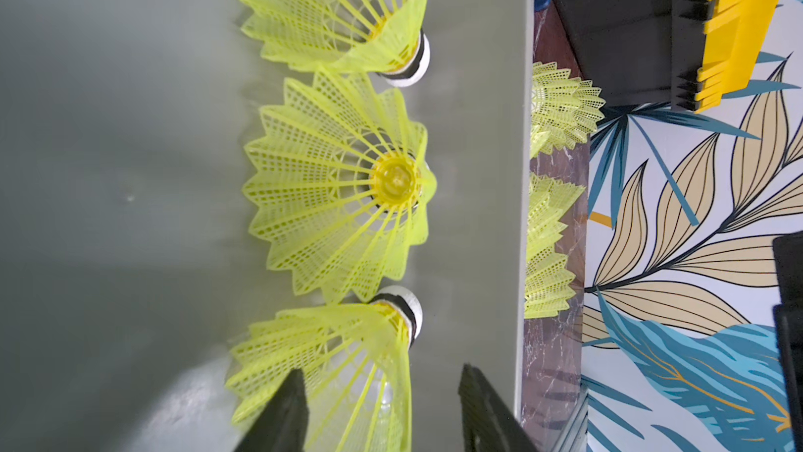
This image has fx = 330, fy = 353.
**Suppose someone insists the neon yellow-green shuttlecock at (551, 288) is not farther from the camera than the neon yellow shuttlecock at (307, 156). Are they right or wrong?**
wrong

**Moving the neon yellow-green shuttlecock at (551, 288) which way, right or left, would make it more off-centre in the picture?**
right

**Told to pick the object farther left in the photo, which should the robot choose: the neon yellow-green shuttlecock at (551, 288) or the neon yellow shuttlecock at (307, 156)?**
the neon yellow shuttlecock

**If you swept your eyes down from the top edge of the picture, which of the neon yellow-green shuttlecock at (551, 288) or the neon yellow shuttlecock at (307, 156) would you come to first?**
the neon yellow shuttlecock

